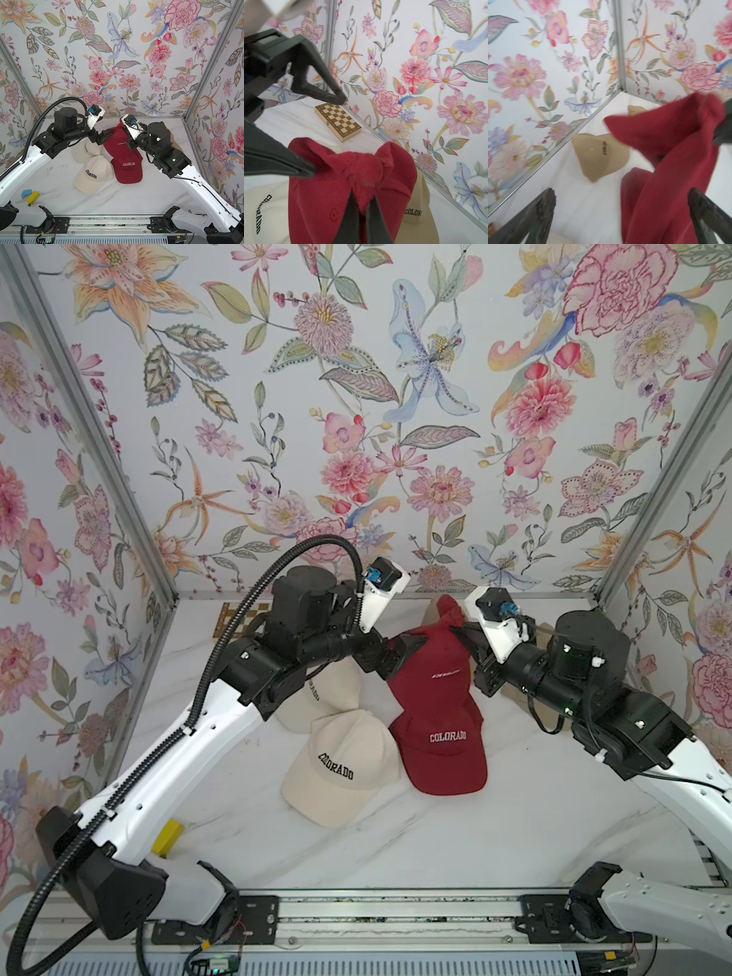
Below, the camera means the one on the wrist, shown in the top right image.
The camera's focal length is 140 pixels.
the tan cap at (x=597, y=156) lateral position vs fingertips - 8.5 centimeters left.
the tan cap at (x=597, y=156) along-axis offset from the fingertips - 30.5 centimeters.
